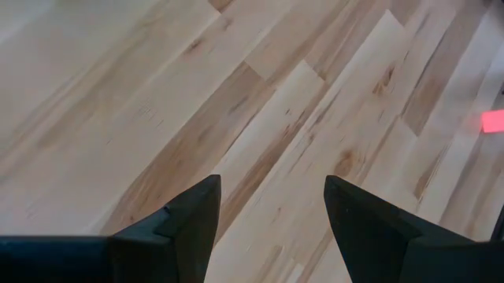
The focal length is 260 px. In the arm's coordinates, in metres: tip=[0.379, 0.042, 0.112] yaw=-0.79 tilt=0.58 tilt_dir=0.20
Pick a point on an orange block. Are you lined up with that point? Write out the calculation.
Orange block: at (492, 117)
Spot straight below the gripper: (218, 182)
Error right in the picture ≈ 0.403 m
Error up in the picture ≈ 0.090 m
Picture right, in the arm's axes = (cos(yaw), sin(yaw)) = (cos(-0.79), sin(-0.79)) = (0.704, -0.710)
Picture up, in the arm's axes = (-sin(yaw), cos(yaw)) = (0.710, 0.704)
Move = error right × picture right + error up × picture up = 0.403 × (0.704, -0.710) + 0.090 × (0.710, 0.704) = (0.348, -0.223) m
Target = tip + move = (0.379, 0.042) + (0.348, -0.223) = (0.727, -0.181) m
Length of the move = √(0.348² + (-0.223)²) = 0.413 m
Lined up (within 0.02 m)? 0.413 ≥ 0.02, so no
